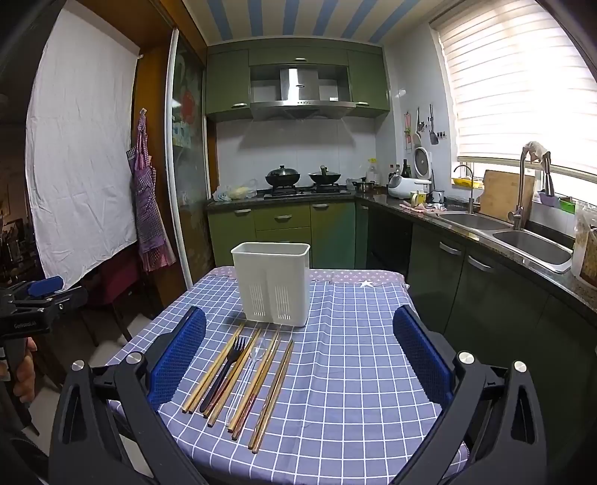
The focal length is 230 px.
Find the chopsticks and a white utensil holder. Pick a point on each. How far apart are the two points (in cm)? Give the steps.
Chopsticks: at (214, 371), depth ~ 32.9 cm
White utensil holder: at (272, 284), depth ~ 42.2 cm
Offset across the image ~ 17.0 cm
Depth offset = 42.2 - 32.9 = 9.3 cm
Straight-line distance = sqrt(offset across the image**2 + depth offset**2) = sqrt(17.0**2 + 9.3**2) = 19.4 cm
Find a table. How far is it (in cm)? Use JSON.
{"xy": [354, 354], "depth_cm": 35.8}
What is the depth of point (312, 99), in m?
1.829
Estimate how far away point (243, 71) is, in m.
1.606
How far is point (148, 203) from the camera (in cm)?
116.2
